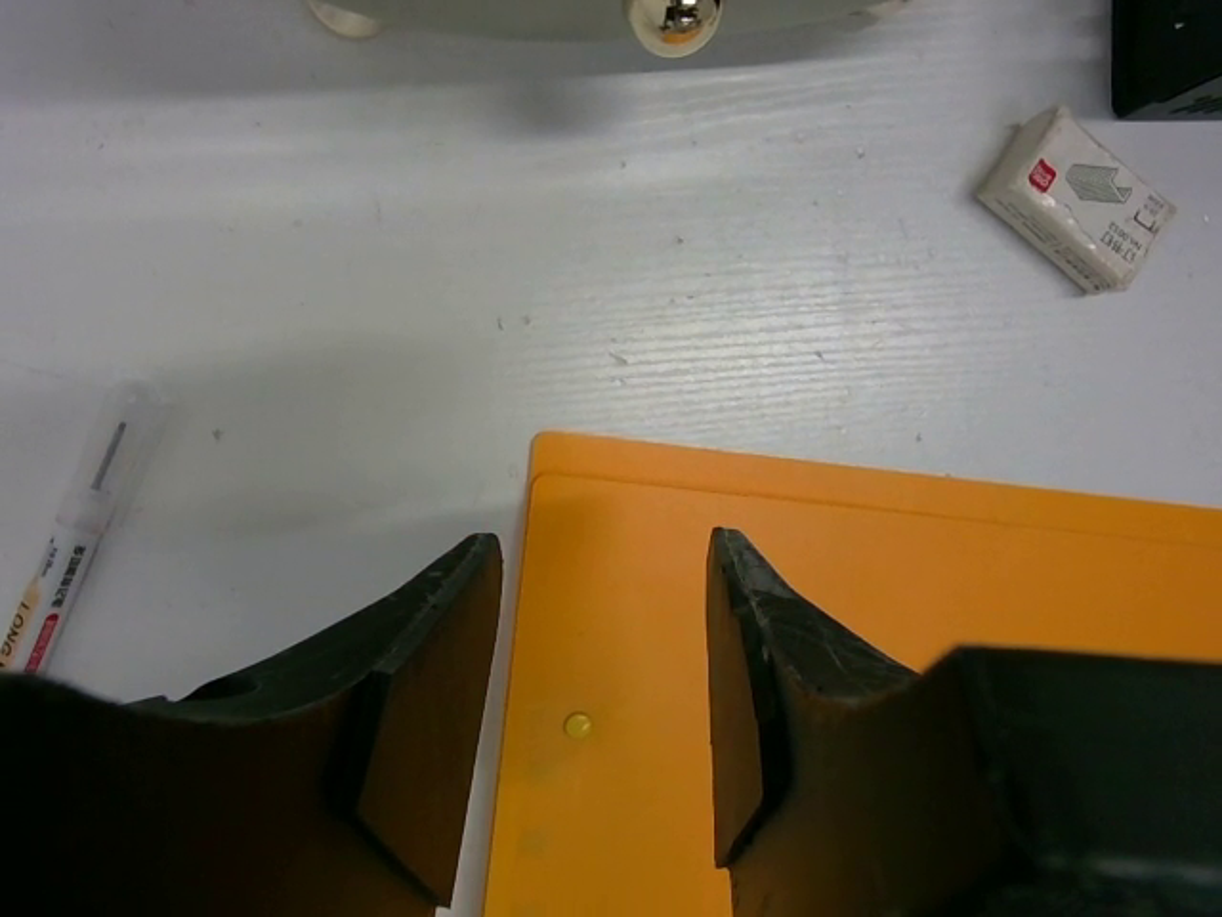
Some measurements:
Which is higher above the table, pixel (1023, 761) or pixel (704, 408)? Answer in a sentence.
The one that's higher is pixel (1023, 761).

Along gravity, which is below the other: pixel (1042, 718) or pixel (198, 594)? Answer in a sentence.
The one that's lower is pixel (198, 594).

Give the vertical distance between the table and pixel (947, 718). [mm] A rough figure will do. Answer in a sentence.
Pixel (947, 718) is 191 mm above the table.

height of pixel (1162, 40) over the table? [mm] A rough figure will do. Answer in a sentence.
Relative to the table, the height of pixel (1162, 40) is 15 mm.

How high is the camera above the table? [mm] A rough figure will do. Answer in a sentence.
The camera is 227 mm above the table.

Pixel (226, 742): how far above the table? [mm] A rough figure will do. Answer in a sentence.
Pixel (226, 742) is 177 mm above the table.

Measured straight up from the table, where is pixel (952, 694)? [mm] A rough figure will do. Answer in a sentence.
Measured up from the table, pixel (952, 694) is at 191 mm.

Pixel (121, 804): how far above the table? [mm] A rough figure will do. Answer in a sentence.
Pixel (121, 804) is 186 mm above the table.

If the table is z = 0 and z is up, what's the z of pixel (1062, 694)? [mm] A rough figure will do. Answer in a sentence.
Measured up from the table, pixel (1062, 694) is at 194 mm.

